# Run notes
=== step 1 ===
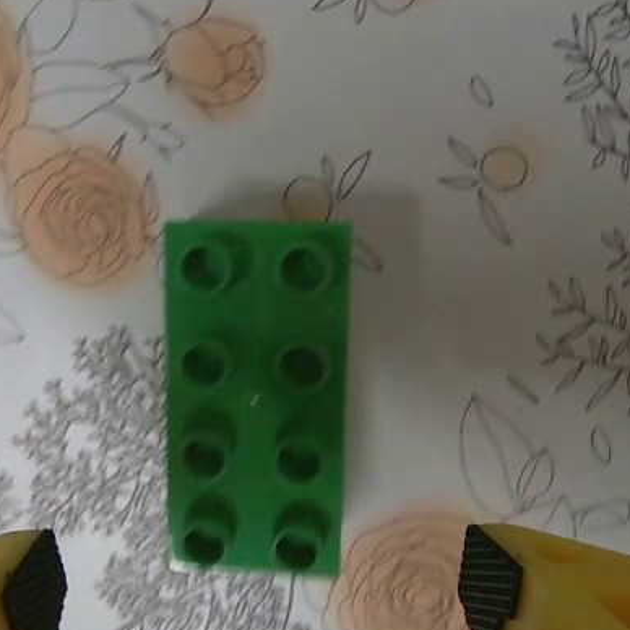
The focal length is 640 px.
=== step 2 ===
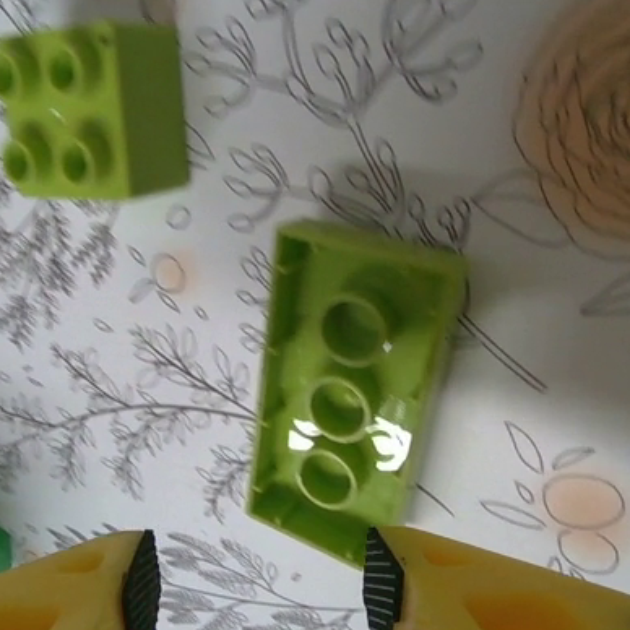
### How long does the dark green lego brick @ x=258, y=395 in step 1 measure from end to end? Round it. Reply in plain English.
6 centimetres end to end.

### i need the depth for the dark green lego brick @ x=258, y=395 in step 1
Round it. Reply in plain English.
I'd say 11 centimetres.

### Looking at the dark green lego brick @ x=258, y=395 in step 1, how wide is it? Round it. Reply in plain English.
It measures about 3 centimetres.

